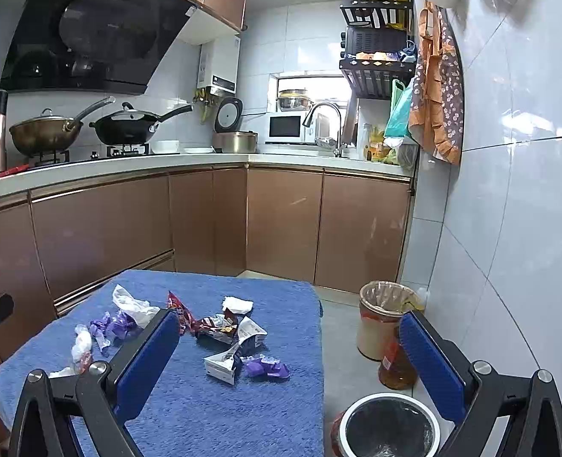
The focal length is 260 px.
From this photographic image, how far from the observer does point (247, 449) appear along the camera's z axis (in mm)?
241

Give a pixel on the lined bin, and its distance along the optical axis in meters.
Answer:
[393,435], 0.500 meters

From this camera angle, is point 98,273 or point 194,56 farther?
point 194,56

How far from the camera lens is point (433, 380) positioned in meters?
0.07

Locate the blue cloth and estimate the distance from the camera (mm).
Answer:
(226, 431), 268 mm

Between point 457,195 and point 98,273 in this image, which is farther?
point 457,195

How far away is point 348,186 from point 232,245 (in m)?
0.71

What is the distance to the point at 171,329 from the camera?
99 millimetres

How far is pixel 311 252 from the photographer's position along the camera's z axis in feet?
4.70

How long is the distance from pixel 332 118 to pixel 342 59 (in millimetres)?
611

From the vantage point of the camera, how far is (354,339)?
112.9cm

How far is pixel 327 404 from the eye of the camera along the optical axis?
0.77 meters

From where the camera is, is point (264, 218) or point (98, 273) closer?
point (98, 273)

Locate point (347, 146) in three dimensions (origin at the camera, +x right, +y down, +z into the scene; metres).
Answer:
(0.463, -0.579, 1.730)

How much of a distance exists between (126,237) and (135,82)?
92.4 cm

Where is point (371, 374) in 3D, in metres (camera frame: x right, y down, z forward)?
(0.366, 0.594, 0.900)

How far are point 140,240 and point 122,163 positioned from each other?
0.29 meters

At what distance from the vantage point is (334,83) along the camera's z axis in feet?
5.66

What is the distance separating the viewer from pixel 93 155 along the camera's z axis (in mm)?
755
